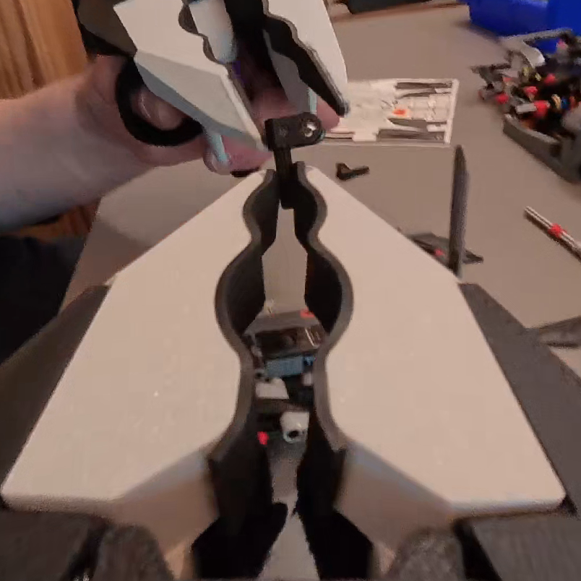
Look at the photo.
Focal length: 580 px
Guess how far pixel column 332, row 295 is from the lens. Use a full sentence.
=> In this image, the depth of pixel column 332, row 295 is roughly 10.1 cm.
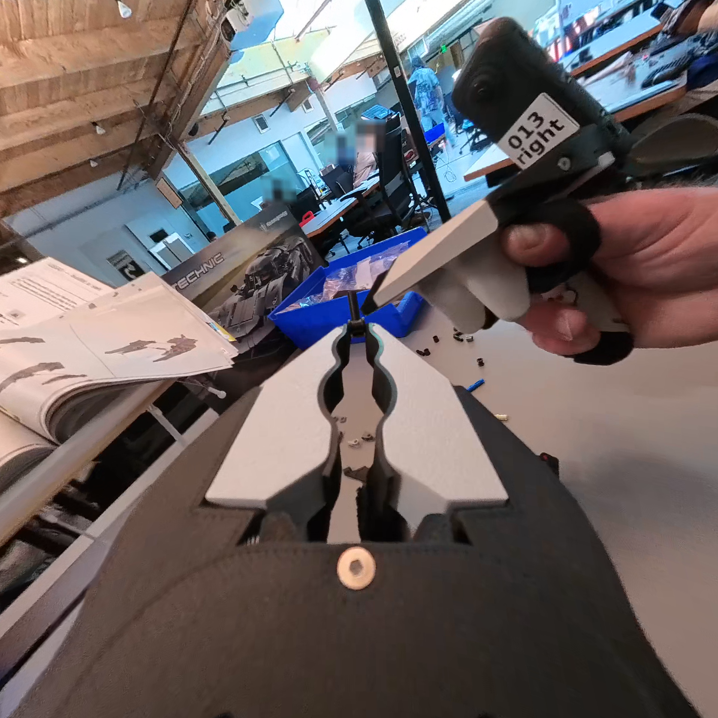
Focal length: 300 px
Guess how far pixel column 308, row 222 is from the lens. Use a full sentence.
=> In this image, the depth of pixel column 308, row 222 is roughly 293.1 cm.
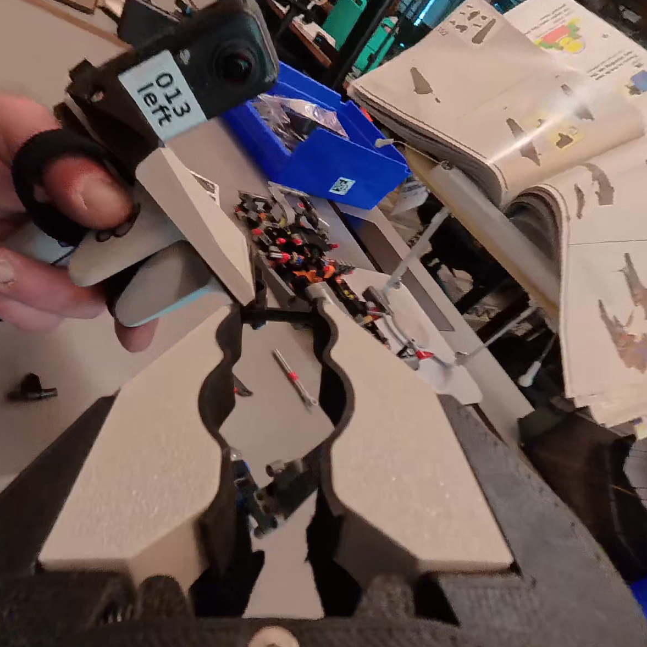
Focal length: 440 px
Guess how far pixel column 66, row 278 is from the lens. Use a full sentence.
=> In this image, the depth of pixel column 66, row 278 is roughly 18.8 cm.
